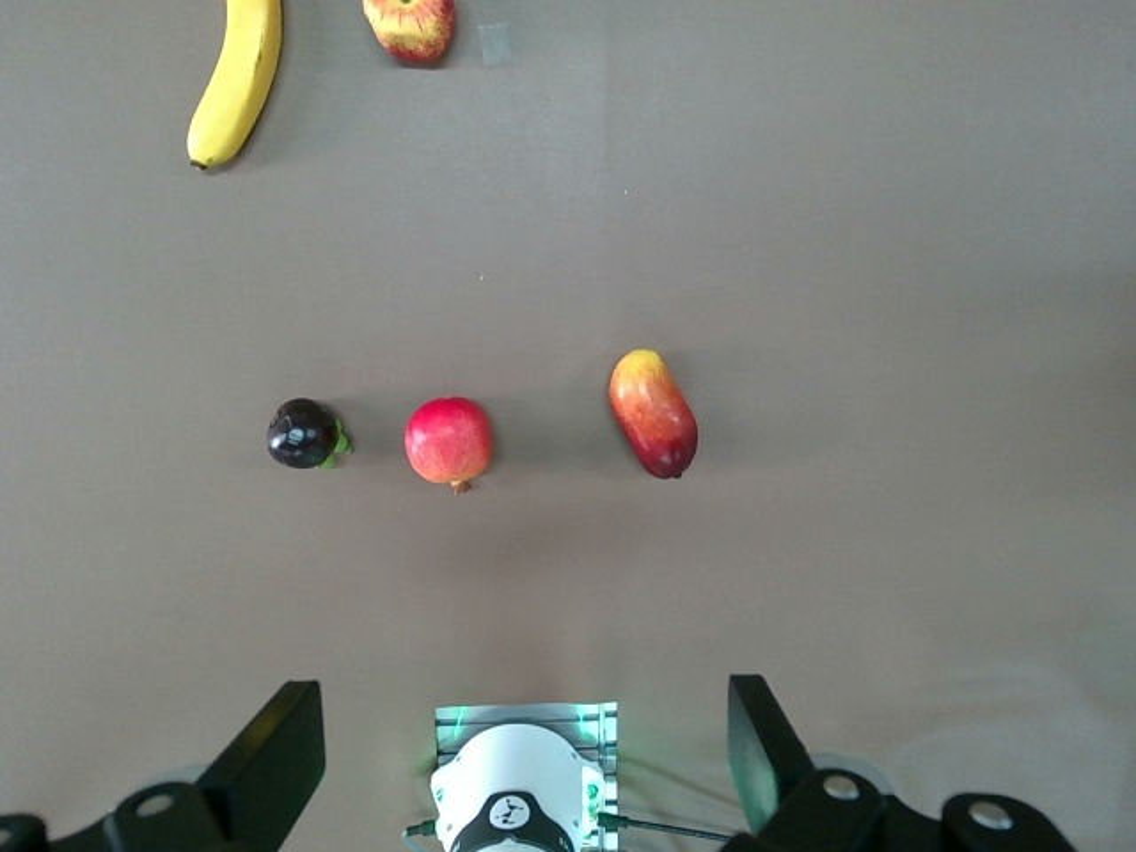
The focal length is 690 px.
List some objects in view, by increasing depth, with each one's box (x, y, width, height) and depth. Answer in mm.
yellow banana: [186, 0, 96, 169], 539 mm
red apple: [405, 398, 87, 95], 588 mm

